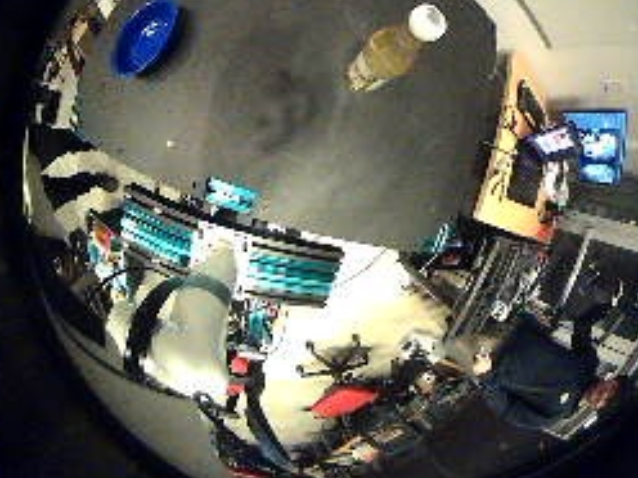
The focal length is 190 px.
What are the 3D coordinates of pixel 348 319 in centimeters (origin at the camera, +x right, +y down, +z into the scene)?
(19.4, 61.9, 148.4)

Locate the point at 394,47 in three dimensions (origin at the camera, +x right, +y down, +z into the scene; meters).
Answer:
(0.080, -0.223, 0.140)

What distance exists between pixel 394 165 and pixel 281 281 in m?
0.400

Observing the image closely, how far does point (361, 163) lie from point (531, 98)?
0.842 m

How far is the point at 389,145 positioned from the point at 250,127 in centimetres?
28.1

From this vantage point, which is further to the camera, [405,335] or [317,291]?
[405,335]

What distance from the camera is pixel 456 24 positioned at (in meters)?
0.216

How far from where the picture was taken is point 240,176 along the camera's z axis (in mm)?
337

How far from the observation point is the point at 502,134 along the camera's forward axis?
393mm

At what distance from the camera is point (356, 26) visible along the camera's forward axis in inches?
9.08

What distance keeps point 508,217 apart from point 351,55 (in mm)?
834

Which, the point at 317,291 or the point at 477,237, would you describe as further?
the point at 477,237

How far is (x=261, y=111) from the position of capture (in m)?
0.295

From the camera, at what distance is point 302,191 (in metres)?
0.364

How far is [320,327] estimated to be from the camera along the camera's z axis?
1.473 metres

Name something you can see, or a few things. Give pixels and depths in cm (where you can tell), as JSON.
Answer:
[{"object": "lit screen", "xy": [595, 145]}, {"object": "dark grey table", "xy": [281, 114], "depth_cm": 30.1}, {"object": "blue bowl", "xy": [147, 32]}, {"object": "clear bottle", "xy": [392, 52]}, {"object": "chair", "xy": [343, 402]}]

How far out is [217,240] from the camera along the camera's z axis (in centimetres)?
45.7
